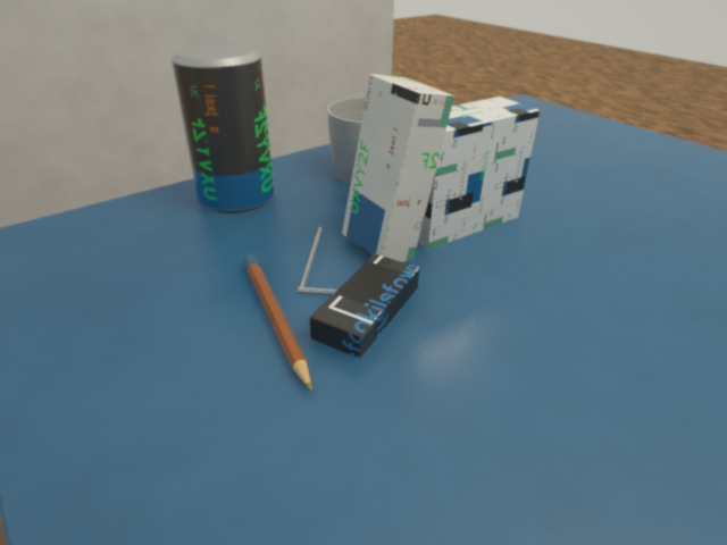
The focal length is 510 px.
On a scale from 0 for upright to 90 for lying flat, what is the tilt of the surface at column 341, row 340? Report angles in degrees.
0
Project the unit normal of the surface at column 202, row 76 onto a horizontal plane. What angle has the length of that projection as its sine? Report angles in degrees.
90
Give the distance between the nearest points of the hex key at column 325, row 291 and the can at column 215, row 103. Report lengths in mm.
62
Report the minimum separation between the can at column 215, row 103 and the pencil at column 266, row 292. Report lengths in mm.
77
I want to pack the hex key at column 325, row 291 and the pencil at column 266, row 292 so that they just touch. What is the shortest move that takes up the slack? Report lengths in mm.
16
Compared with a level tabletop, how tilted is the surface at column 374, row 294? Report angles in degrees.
0
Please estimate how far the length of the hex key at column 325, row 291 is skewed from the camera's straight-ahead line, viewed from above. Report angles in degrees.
4
